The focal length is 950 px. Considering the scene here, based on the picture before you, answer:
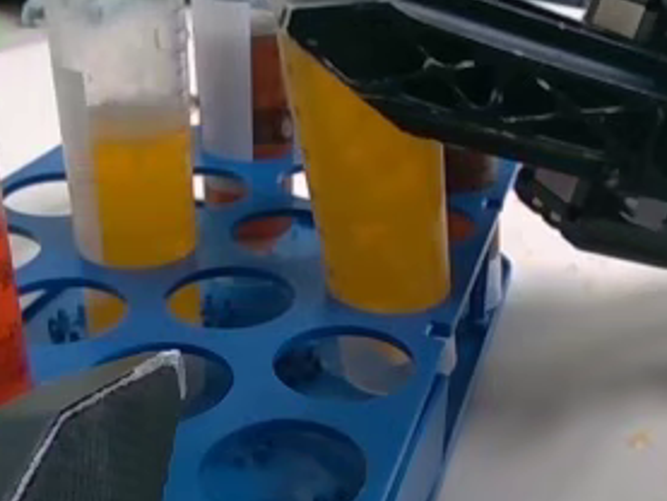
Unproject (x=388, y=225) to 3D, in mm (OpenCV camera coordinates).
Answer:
(12, -5, 201)

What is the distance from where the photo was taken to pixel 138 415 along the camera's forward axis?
0.293 feet

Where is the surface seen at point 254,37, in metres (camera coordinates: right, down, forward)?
(-0.022, -0.059, 0.271)

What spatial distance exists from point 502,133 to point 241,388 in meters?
0.07

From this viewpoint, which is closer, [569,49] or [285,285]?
[569,49]

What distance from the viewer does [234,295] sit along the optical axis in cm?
22.7

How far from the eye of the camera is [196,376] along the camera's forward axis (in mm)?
200

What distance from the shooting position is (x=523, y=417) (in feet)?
0.81

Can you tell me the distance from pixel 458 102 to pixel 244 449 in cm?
7.5

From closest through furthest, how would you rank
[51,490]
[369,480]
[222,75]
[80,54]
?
[51,490] → [369,480] → [80,54] → [222,75]

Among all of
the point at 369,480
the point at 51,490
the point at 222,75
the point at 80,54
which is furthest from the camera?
the point at 222,75

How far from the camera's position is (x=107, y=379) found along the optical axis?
8.7cm

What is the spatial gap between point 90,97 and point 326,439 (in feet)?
0.30

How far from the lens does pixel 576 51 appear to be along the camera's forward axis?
17.9cm

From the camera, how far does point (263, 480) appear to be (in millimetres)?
169

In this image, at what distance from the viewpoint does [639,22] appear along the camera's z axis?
0.20 meters

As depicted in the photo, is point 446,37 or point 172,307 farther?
point 172,307

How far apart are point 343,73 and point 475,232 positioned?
0.270 feet

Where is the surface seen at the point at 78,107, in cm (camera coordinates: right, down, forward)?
(-5.5, -3.1, 21.3)

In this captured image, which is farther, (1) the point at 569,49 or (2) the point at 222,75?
(2) the point at 222,75

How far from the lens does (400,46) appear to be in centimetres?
17.5

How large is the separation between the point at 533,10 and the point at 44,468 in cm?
13.9

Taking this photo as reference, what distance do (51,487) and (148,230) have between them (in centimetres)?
15.7
